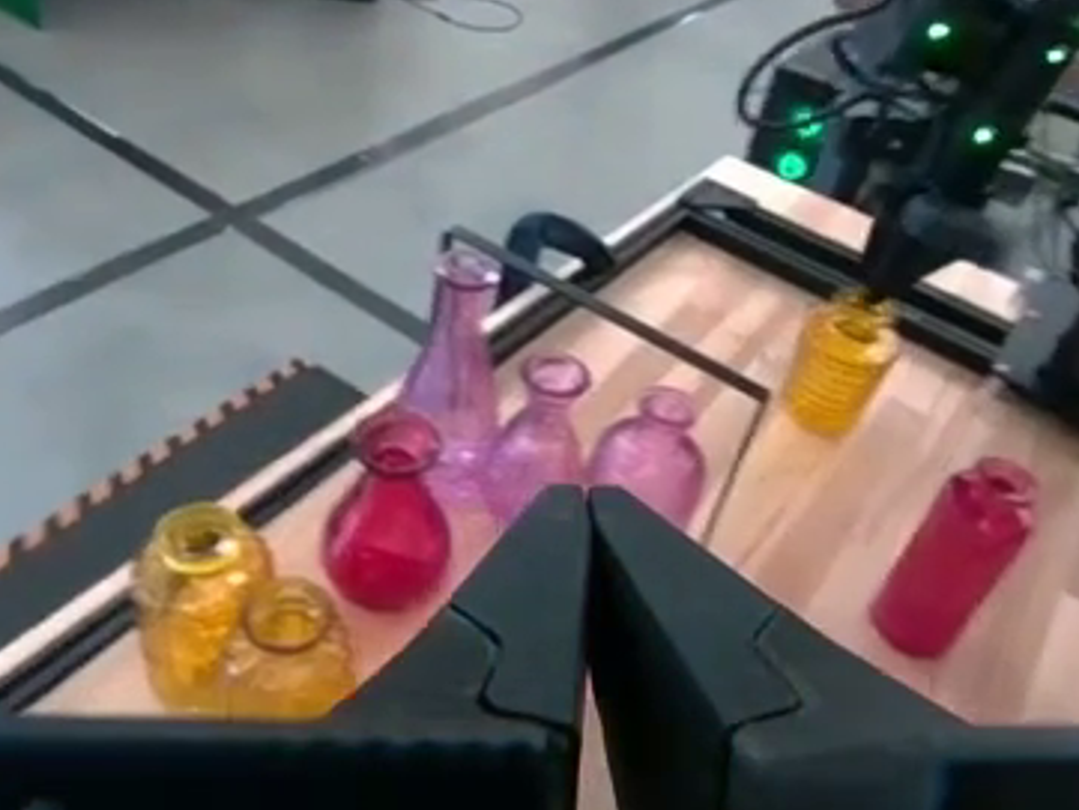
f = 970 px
Looking at the yellow vase at column 291, row 653 and the red vase at column 390, row 536, the one further back is the red vase.
A ruler laid along the red vase at column 390, row 536 would read about 4.1in.
Measured in 3D, the distance from the red vase at column 390, row 536 to the yellow vase at column 291, row 653 is 4.4in.
From the image, the width of the red vase at column 390, row 536 is estimated at 2.0in.
